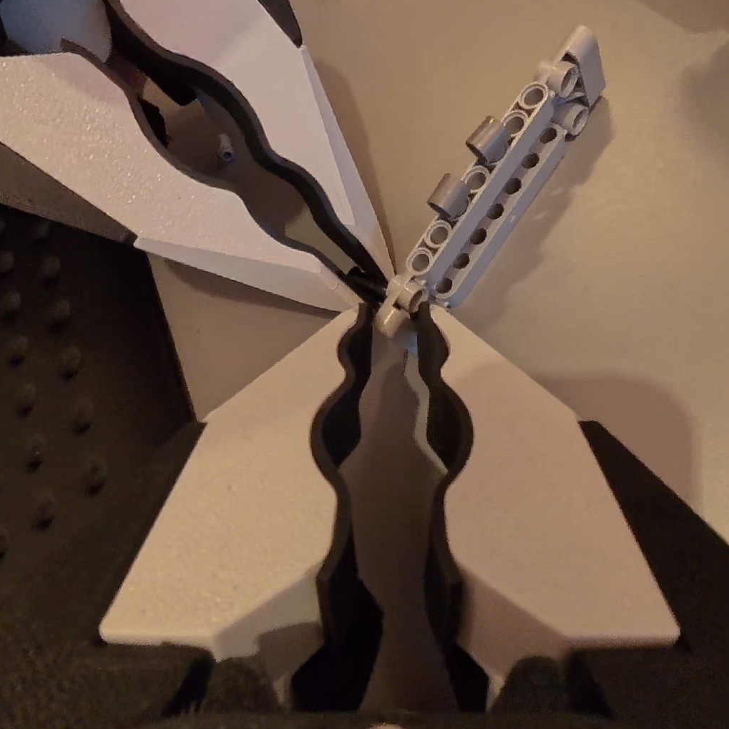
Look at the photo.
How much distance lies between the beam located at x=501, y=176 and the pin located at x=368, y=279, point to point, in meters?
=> 0.047 m
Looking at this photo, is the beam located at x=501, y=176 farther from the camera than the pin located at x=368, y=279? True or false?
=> false
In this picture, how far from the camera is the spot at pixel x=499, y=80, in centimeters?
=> 17.3 cm
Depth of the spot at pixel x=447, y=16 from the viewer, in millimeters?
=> 189 mm
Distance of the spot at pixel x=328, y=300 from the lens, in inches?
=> 6.3 in
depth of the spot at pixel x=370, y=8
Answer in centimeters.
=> 20.7 cm
